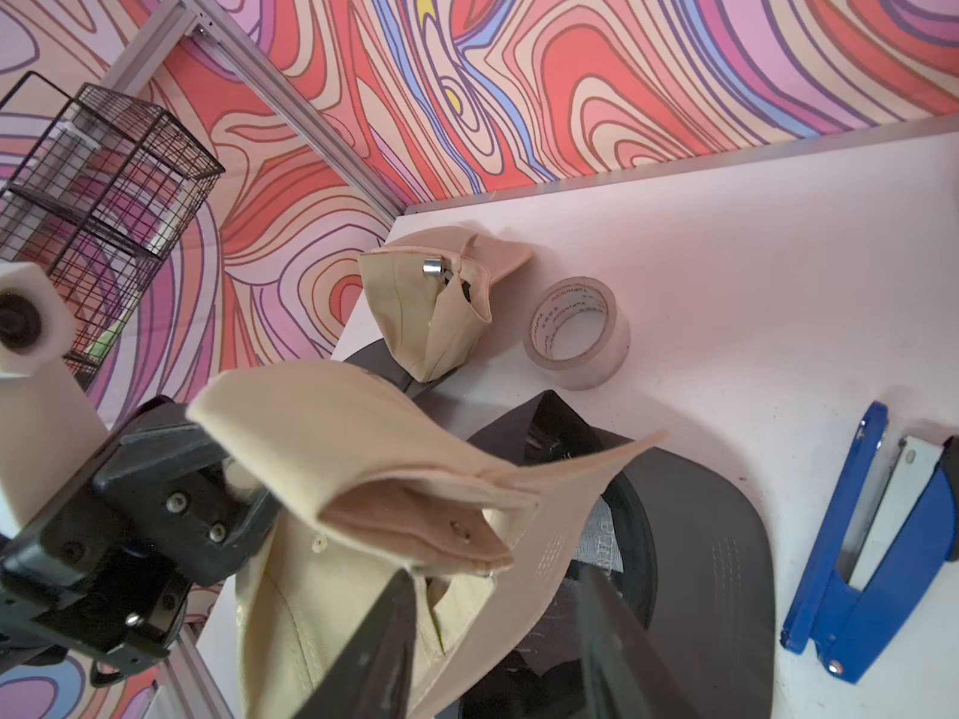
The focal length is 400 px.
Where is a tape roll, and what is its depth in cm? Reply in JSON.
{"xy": [578, 295], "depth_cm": 42.3}
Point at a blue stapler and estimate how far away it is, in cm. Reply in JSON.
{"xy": [946, 483], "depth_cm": 22.9}
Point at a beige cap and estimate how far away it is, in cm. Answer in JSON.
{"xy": [414, 323], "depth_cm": 52.3}
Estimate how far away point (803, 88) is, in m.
0.376
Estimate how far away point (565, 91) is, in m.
0.466
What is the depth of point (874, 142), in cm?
36.0
